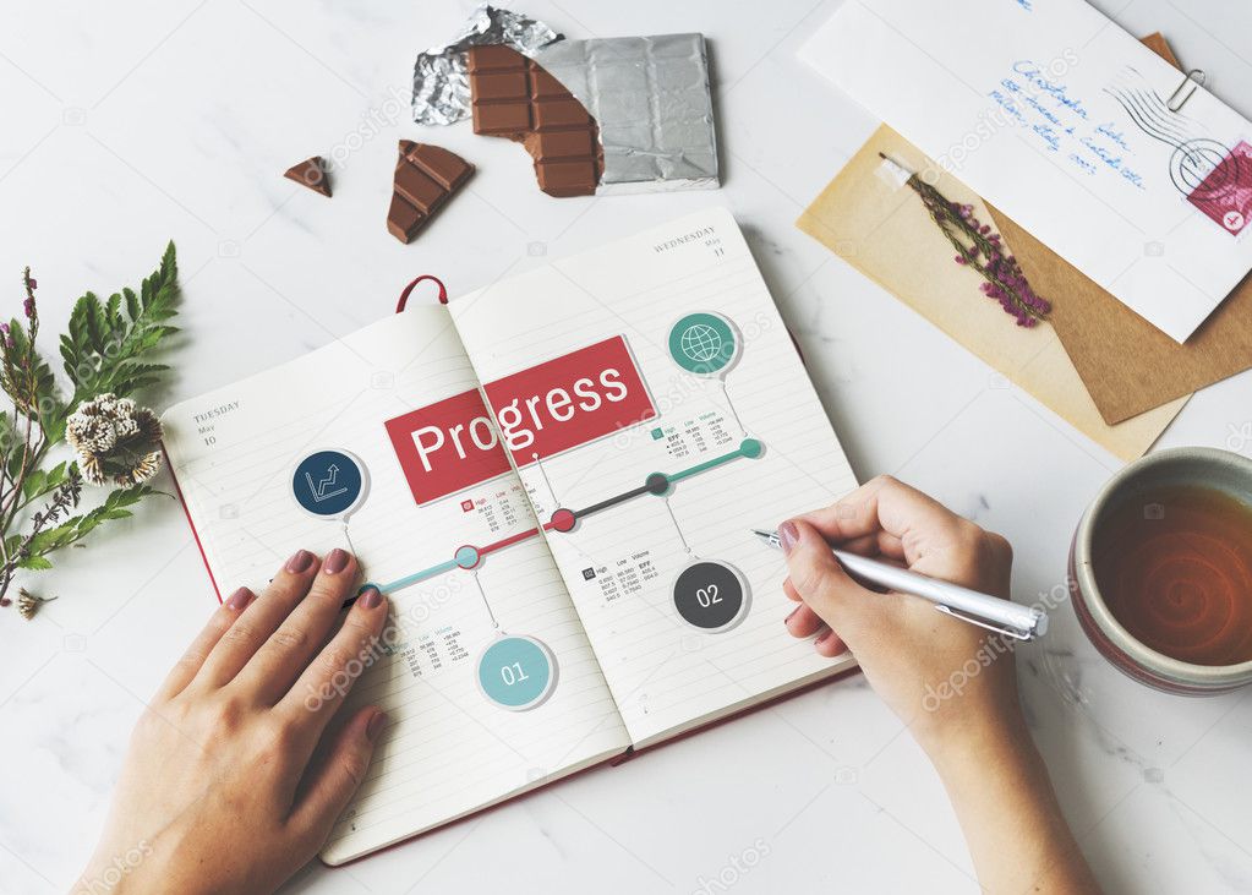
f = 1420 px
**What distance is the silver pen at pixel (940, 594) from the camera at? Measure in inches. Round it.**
Somewhere near 22 in.

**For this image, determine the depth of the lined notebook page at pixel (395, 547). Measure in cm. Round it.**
That's 63 cm.

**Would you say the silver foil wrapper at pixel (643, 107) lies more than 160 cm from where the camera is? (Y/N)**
N

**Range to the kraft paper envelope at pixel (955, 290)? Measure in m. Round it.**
I'd estimate 0.68 m.

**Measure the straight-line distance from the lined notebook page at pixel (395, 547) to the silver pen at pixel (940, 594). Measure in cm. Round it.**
Best guess: 24 cm.

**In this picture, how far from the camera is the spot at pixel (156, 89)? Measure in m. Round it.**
It's roughly 0.70 m from the lens.

